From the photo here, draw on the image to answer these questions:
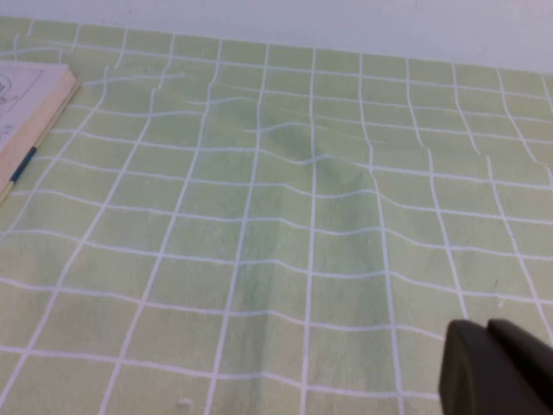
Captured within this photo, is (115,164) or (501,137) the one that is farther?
(501,137)

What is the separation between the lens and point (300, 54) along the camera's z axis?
0.54 m

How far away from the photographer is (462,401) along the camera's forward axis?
102mm

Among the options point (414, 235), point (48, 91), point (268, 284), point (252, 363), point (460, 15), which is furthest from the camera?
point (460, 15)

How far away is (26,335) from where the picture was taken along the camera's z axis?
271 millimetres

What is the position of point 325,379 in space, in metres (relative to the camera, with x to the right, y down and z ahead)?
(0.026, 0.082, 0.268)

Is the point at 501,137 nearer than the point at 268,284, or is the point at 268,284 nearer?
the point at 268,284

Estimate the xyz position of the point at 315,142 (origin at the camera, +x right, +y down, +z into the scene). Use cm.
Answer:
(3.3, -6.3, 42.9)

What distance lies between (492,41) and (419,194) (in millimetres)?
253

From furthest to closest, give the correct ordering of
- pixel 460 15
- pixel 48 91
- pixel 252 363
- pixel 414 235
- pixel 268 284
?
pixel 460 15, pixel 48 91, pixel 414 235, pixel 268 284, pixel 252 363

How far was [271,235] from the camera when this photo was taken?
0.34 m

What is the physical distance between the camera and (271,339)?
282 millimetres

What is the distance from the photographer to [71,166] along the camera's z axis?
38.1cm

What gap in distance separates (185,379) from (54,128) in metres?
0.25

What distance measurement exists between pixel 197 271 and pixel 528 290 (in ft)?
0.67

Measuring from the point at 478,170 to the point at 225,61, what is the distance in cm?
26.4

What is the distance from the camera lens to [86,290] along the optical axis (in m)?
0.30

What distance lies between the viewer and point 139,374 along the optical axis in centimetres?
26.0

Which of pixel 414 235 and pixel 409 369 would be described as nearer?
pixel 409 369

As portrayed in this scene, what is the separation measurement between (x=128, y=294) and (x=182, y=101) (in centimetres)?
22.2

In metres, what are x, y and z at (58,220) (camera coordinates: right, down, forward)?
(-0.138, 0.001, 0.336)

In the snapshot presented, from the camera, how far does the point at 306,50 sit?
54.7 centimetres

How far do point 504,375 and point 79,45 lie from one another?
0.52 m
